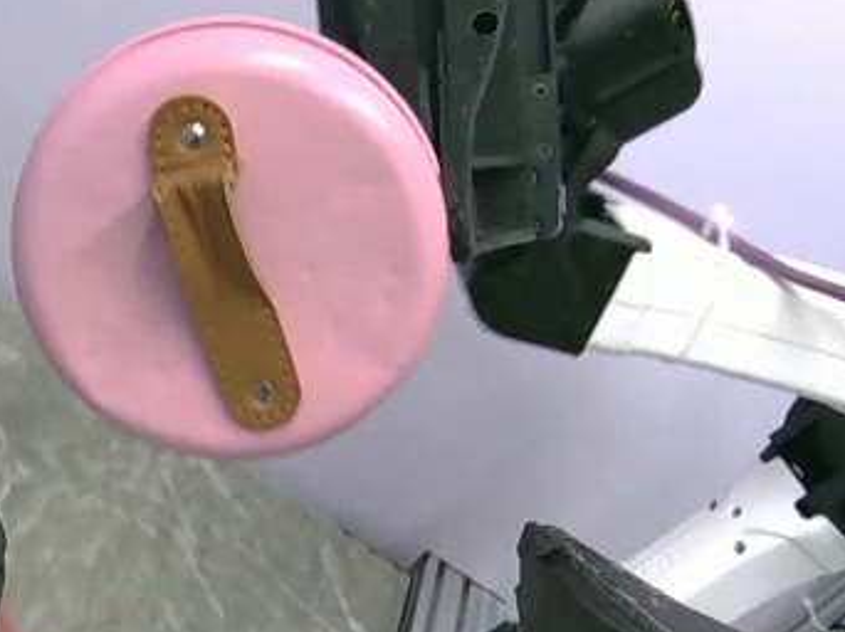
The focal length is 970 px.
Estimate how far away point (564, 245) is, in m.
0.39
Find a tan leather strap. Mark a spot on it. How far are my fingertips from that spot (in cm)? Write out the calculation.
Where the fingertips would meet: at (257, 541), depth ≈ 14.9 cm
Tan leather strap: at (191, 129), depth ≈ 21.2 cm
Ahead = object depth - fingertip depth = 21.2 - 14.9 = 6.3 cm
Right of the fingertips ≈ -1.7 cm
Down from the fingertips ≈ -8.3 cm
Total distance = sqrt(ahead^2 + right^2 + down^2) = sqrt(6.3^2 + (-1.7)^2 + (-8.3)^2) = 10.6 cm
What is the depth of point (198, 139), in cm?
21.3
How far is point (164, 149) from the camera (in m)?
0.21
